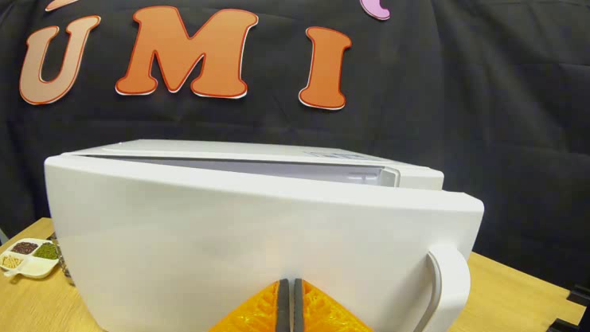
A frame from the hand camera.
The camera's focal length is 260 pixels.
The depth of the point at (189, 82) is 0.608 metres.
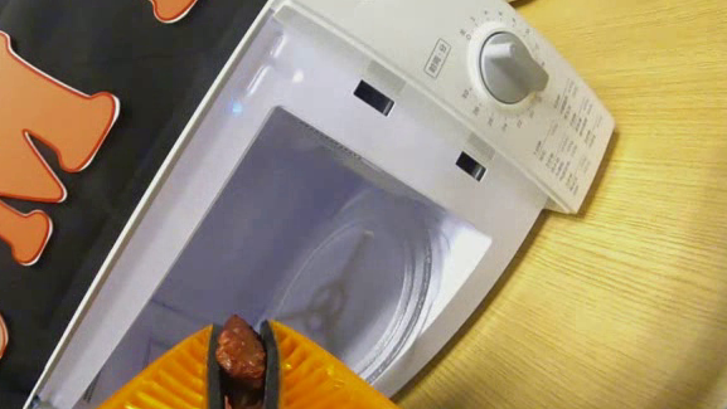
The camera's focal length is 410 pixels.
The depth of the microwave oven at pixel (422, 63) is 0.171 metres.
